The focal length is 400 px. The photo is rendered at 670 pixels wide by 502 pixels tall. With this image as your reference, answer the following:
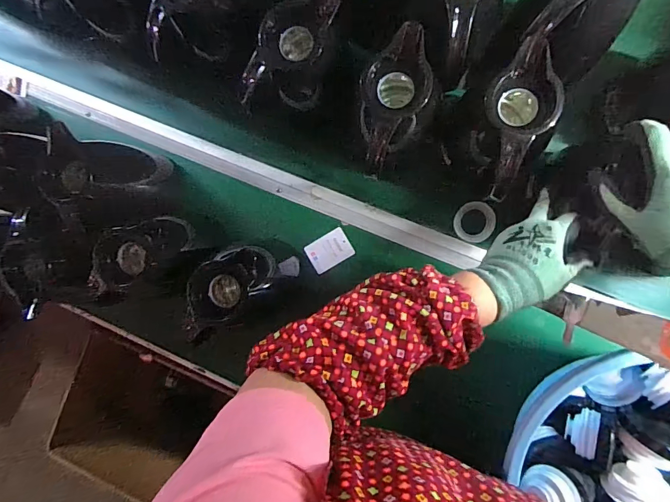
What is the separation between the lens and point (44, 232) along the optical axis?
498 mm

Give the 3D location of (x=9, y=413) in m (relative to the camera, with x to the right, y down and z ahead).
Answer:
(-0.429, 0.214, 0.518)

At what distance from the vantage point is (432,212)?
0.602 meters

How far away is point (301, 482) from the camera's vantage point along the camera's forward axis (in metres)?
0.255

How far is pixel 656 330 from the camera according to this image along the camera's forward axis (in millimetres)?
281

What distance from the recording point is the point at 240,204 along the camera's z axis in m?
0.630

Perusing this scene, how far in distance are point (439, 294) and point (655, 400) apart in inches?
13.26

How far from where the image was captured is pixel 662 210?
0.352 meters

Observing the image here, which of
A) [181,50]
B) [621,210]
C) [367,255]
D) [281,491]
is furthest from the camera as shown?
[367,255]

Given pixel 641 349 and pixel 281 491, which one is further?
pixel 641 349

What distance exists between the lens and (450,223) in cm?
60.2

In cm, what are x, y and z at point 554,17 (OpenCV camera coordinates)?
(22.8, -24.3, 41.5)

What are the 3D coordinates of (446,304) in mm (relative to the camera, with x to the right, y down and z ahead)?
(100, 48, 359)

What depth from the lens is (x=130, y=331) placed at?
0.571 meters

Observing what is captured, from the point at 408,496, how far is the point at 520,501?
4.76 inches

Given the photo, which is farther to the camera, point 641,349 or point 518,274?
point 518,274

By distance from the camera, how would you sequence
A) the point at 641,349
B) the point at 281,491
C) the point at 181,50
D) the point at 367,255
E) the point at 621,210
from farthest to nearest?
the point at 367,255, the point at 181,50, the point at 621,210, the point at 641,349, the point at 281,491

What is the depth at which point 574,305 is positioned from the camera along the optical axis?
387 mm

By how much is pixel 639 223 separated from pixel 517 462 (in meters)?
0.306

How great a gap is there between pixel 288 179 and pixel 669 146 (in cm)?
46.8

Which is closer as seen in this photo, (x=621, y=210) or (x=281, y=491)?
(x=281, y=491)

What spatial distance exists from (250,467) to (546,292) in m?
0.311

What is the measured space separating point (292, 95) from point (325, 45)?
0.070 metres
